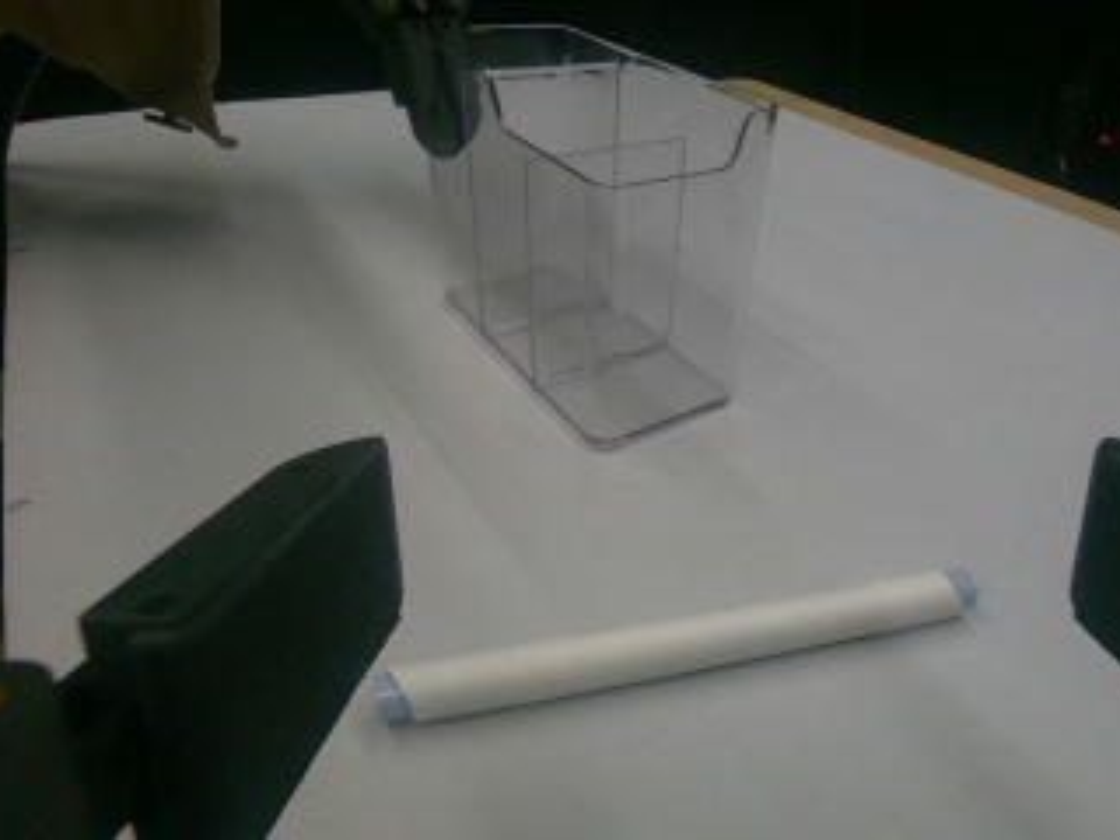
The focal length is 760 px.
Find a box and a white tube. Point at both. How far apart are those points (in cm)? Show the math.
Box: pixel (621, 253), depth ≈ 20.9 cm
White tube: pixel (554, 670), depth ≈ 17.2 cm
Gap in the image plane ≈ 10.3 cm
Depth gap = 20.9 - 17.2 = 3.7 cm
Straight-line distance = sqrt(gap in the image plane^2 + depth gap^2) = sqrt(10.3^2 + 3.7^2) = 10.9 cm
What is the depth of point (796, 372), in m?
0.293
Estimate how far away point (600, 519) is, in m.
0.224
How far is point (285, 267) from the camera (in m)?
0.342
